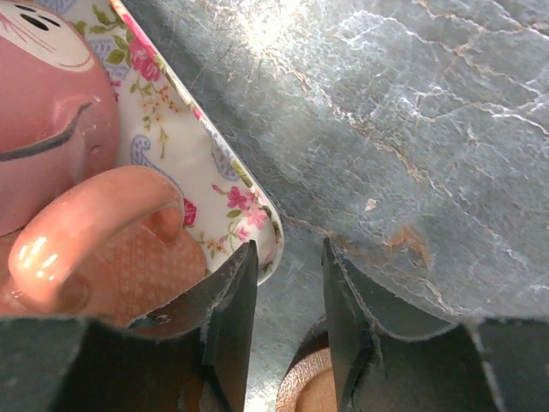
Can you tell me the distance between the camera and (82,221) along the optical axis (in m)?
0.092

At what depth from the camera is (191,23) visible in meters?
0.146

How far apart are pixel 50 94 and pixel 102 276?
5.8cm

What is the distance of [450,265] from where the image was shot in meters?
0.137

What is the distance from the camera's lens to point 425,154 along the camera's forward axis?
0.421 feet

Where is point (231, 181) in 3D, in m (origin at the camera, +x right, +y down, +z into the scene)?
(-0.017, -0.010, 0.157)

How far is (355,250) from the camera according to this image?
0.492ft

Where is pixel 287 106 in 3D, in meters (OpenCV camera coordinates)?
(0.005, -0.037, 0.142)

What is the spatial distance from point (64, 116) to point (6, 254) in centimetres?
4.7

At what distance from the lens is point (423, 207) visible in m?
0.134

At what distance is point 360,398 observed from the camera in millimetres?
76

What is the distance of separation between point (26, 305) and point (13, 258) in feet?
0.038

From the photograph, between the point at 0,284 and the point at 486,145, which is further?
the point at 486,145

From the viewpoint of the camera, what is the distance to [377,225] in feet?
0.469

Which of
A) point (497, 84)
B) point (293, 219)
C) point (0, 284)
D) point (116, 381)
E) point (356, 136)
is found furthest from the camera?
point (293, 219)

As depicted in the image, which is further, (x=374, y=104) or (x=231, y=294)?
(x=374, y=104)

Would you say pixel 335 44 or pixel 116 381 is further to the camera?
pixel 335 44

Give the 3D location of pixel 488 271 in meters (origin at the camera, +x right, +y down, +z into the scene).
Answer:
(0.078, 0.024, 0.132)

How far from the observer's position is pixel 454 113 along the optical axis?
12.1 cm

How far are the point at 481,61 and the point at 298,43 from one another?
6.0 centimetres

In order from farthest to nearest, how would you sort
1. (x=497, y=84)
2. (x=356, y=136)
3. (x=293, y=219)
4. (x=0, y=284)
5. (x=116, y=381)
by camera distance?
(x=293, y=219), (x=356, y=136), (x=497, y=84), (x=0, y=284), (x=116, y=381)

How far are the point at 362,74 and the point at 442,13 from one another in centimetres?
3.0

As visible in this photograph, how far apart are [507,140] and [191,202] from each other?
122 mm
